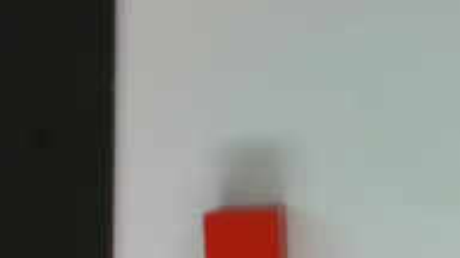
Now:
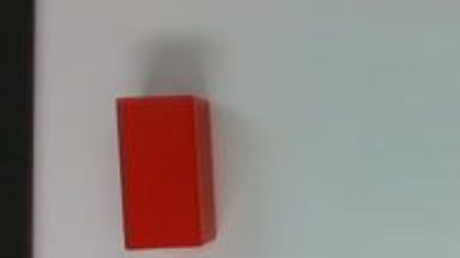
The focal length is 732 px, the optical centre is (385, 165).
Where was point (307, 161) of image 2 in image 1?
out of view
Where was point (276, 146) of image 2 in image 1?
[350, 247]
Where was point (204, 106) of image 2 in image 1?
[283, 210]
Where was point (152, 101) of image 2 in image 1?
[238, 215]
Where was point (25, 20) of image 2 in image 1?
[108, 128]
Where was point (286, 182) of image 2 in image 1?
out of view
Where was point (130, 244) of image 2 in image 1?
out of view
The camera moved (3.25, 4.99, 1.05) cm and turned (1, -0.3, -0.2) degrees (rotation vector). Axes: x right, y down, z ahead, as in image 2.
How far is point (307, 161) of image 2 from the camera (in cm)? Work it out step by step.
In image 1: out of view, so can't triangulate
Depth ≈ 31.3 cm
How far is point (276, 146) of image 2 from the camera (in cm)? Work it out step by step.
In image 1: (350, 247)
Lens distortion: small
With the camera's turn undone = (350, 247) rotated by (-1, 0.3, 0.2) degrees = (353, 260)
Disparity in y = 260 − 146 = 114 px
Pixels from centre = 260 − 165 = 95 px
Depth = (focal length × move down − pixels from centre × move ahead) / disparity = (732 × 4.99 − 95 × 1.05) / 114 = (3652.68 − 99.75) / 114 = 3552.93 / 114 = 31.2 cm
